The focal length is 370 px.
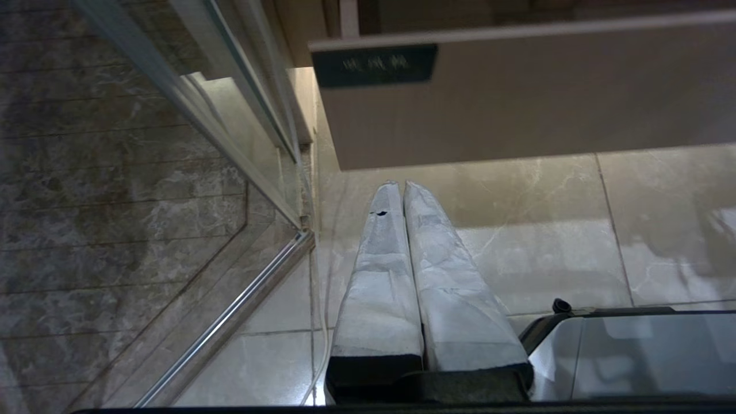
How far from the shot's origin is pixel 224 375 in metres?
0.639

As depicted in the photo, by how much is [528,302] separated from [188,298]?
61.0cm

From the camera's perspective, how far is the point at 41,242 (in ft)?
2.244

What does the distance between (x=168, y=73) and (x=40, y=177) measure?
2.256 ft

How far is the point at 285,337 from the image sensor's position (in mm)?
658

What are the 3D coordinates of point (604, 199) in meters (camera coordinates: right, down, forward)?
(0.466, -0.030, 0.728)

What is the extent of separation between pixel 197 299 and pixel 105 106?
17.95 inches

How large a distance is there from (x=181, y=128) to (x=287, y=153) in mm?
228

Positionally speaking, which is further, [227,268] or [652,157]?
[652,157]

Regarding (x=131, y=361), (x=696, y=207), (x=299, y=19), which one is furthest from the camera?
(x=696, y=207)

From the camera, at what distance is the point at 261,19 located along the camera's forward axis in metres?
0.414

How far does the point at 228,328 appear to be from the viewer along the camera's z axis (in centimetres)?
64.2

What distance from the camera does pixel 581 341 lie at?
0.436 m

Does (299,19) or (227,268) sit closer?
(299,19)

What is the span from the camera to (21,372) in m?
0.628

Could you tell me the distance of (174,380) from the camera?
0.614 m

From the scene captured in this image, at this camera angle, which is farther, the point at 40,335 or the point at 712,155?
the point at 712,155

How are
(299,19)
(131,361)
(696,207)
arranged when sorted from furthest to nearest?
1. (696,207)
2. (131,361)
3. (299,19)

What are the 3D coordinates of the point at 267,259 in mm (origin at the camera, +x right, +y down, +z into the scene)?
(-181, 79, 670)

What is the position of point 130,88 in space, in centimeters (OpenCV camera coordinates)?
(-49.2, -26.3, 77.1)

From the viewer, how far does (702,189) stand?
28.73 inches

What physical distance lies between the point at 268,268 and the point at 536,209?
520 mm

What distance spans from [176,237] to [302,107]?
1.107ft
